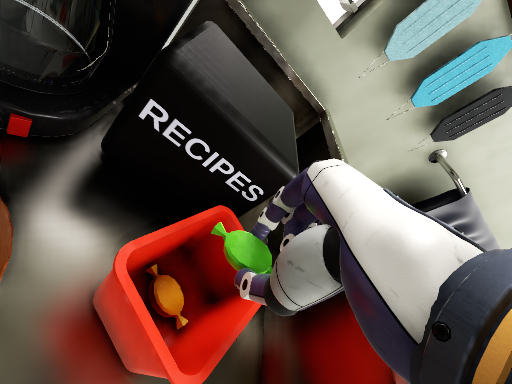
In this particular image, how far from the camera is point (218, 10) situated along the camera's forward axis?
45.2 centimetres

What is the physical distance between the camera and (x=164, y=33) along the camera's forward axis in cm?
30.9

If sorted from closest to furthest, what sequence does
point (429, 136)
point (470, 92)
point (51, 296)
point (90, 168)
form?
1. point (51, 296)
2. point (90, 168)
3. point (470, 92)
4. point (429, 136)

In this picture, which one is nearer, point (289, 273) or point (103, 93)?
point (289, 273)

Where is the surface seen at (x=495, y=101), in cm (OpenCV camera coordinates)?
(52.1, -19.7, 51.5)

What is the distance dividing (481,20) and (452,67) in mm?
93

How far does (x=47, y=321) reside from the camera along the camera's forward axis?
0.184 m

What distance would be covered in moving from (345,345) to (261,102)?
300 mm

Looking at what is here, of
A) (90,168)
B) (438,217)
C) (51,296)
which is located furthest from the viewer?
(438,217)

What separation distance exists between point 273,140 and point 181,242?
0.160 metres

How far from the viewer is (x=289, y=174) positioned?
28.2 cm

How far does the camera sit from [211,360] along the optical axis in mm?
170

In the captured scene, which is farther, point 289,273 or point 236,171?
point 236,171

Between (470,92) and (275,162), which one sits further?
(470,92)

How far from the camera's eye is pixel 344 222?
9.2 cm

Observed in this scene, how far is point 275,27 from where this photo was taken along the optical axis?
49.0cm

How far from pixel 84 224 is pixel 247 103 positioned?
214mm

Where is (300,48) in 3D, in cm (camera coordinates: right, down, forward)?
(9.6, -31.1, 51.2)

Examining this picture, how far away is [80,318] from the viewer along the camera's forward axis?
0.199m

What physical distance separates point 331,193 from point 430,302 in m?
0.056

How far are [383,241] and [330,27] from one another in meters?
0.550

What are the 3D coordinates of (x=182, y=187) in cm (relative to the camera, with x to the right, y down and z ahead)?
(-9.5, -0.6, 30.7)

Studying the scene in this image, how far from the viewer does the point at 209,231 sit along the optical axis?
0.280 meters
